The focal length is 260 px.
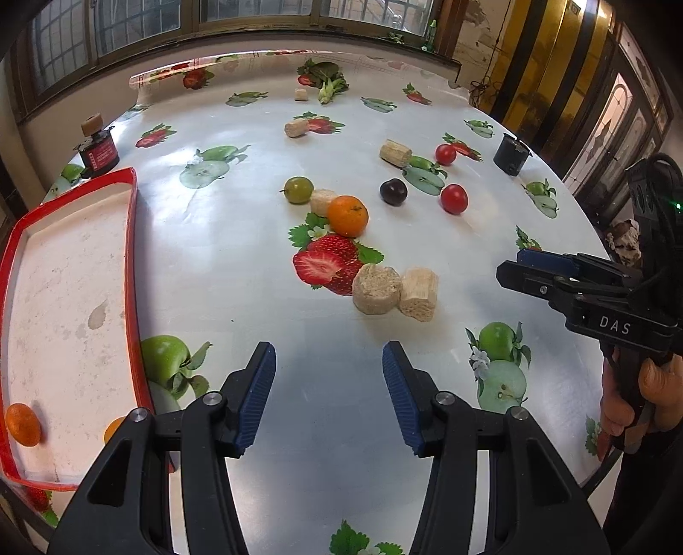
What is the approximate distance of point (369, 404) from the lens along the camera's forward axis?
154mm

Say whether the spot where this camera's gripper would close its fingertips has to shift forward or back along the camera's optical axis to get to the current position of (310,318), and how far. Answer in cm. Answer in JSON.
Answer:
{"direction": "forward", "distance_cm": 5.2}

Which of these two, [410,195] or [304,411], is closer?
[304,411]

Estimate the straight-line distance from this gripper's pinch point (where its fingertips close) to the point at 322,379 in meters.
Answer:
0.042

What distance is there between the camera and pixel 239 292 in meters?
0.187

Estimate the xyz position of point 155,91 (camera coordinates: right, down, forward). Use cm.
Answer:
(-39.8, -43.4, 38.5)

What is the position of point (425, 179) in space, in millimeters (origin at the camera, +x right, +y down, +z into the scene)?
(123, -127, 302)

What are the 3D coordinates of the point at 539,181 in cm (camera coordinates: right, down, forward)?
(40.5, -18.9, 35.8)

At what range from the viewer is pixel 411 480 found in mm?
127

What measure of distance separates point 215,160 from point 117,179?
0.127 metres

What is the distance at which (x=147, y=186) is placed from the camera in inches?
9.61

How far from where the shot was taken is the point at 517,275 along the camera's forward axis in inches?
5.60

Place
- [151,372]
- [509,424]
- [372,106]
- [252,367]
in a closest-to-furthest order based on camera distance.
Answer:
[509,424]
[252,367]
[151,372]
[372,106]

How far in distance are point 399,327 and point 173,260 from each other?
0.191 meters

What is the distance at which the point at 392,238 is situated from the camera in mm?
235

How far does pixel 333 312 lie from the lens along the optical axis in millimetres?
188

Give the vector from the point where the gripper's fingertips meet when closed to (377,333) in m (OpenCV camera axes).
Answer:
(0.035, 0.003, 0.052)

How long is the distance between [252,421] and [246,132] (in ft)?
1.200

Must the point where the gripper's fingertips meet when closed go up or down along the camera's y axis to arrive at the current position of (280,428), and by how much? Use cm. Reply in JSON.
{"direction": "down", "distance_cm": 5.5}

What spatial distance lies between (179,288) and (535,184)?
1.875ft

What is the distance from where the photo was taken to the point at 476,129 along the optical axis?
18.79 inches

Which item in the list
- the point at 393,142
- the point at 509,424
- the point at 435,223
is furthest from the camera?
the point at 393,142

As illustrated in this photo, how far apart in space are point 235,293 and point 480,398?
0.202 m

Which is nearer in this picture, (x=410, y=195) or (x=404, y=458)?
(x=404, y=458)

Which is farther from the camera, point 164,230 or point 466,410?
point 164,230

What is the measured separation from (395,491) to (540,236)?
36.8cm

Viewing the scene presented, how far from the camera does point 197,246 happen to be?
0.205m
